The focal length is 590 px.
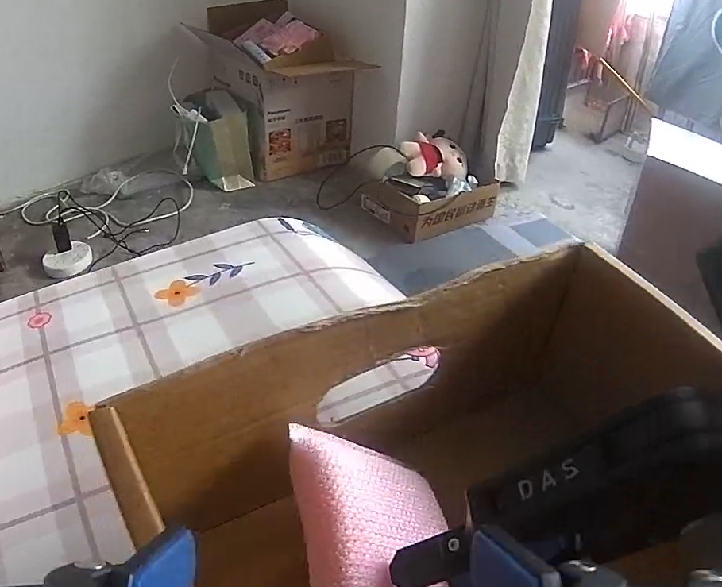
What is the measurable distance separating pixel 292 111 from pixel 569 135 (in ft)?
3.877

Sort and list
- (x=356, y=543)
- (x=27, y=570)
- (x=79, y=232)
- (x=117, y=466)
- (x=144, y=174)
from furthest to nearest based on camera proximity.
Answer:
1. (x=144, y=174)
2. (x=79, y=232)
3. (x=27, y=570)
4. (x=356, y=543)
5. (x=117, y=466)

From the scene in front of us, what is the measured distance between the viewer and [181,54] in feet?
5.407

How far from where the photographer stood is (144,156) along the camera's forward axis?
1.722 metres

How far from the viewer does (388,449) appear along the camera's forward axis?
0.332m

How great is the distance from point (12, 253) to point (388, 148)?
0.996 meters

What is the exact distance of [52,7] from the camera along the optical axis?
4.456 feet

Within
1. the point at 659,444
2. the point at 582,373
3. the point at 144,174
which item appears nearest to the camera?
the point at 659,444

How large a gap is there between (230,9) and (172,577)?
1848 millimetres

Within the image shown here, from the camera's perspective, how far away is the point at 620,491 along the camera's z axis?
0.543ft

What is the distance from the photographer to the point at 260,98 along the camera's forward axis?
1.527 meters

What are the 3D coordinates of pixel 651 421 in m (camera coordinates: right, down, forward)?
(0.090, 0.036, 0.163)

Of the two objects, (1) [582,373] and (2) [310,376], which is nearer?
(2) [310,376]

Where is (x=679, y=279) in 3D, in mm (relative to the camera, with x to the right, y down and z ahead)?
(660, -53, 1112)

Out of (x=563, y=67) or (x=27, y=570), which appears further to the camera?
(x=563, y=67)

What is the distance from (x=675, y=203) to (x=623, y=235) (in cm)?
13.8

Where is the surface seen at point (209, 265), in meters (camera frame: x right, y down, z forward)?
(-0.126, -0.025, 0.488)

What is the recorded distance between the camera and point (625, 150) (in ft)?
7.084

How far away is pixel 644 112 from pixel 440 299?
236.6 cm

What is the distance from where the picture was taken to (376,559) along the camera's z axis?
227mm

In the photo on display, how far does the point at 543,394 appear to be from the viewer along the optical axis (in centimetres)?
37.6

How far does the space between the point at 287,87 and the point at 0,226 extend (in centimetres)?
88.4

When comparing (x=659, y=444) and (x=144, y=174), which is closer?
(x=659, y=444)
